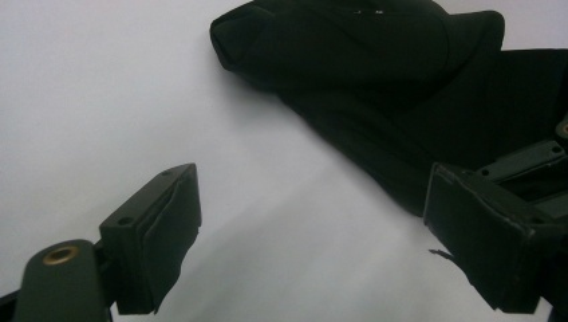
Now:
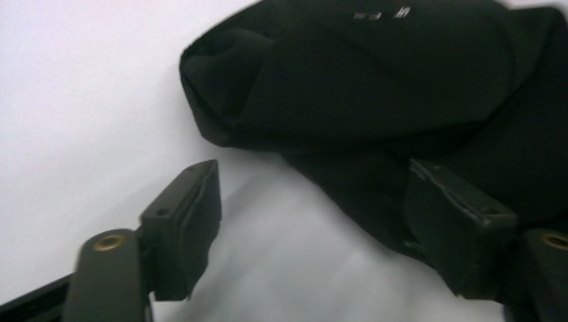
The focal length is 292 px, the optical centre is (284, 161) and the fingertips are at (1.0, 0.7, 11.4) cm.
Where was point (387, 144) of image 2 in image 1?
[356, 87]
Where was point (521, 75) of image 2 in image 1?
[455, 59]
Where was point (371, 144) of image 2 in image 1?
[344, 85]
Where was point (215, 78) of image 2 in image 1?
[236, 35]
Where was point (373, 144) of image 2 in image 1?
[345, 86]
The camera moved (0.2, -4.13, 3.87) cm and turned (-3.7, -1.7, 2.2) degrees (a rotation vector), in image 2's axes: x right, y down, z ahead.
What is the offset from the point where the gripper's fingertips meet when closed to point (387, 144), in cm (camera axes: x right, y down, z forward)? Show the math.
Same point in image 1: (356, 87)
Lens distortion: small
Without the rotation = (356, 87) rotated by (3.7, 1.7, -2.2) degrees = (363, 63)
Shift in y = 63 - 144 = -81 px
Pixels from centre = 63 - 161 = -98 px
Depth = (focal length * move down - pixels from centre * move ahead) / shift = (292 * (-4.13) - (-98) * 3.87) / (-81) = (-1205.96 - (-379.26)) / (-81) = -826.7 / (-81) = 10.2 cm
Right of the camera = (x - centre x) * depth / focal length = (387 - 284) * 10.2 / 292 = 3.6 cm
Down from the camera = (y - centre y) * depth / focal length = (144 - 161) * 10.2 / 292 = -0.6 cm
Offset = (right, down, depth) - fingertips = (3.6, -0.6, 10.2) - (1.0, 0.7, 11.4) = (2.6, -1.3, -1.2) cm
Between the fingers? maybe
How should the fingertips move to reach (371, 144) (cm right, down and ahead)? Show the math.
Same point in image 1: (344, 85)
Lens distortion: small
Without the rotation = (344, 85) rotated by (3.7, 1.7, -2.2) degrees = (351, 61)
Shift in y = 61 - 144 = -83 px
Pixels from centre = 61 - 161 = -100 px
Depth = (focal length * move down - pixels from centre * move ahead) / shift = (292 * (-4.13) - (-100) * 3.87) / (-83) = (-1205.96 - (-387)) / (-83) = -818.96 / (-83) = 9.9 cm
Right of the camera = (x - centre x) * depth / focal length = (371 - 284) * 9.9 / 292 = 2.9 cm
Down from the camera = (y - centre y) * depth / focal length = (144 - 161) * 9.9 / 292 = -0.6 cm
Offset = (right, down, depth) - fingertips = (2.9, -0.6, 9.9) - (1.0, 0.7, 11.4) = (1.9, -1.3, -1.5) cm
Between the fingers? maybe
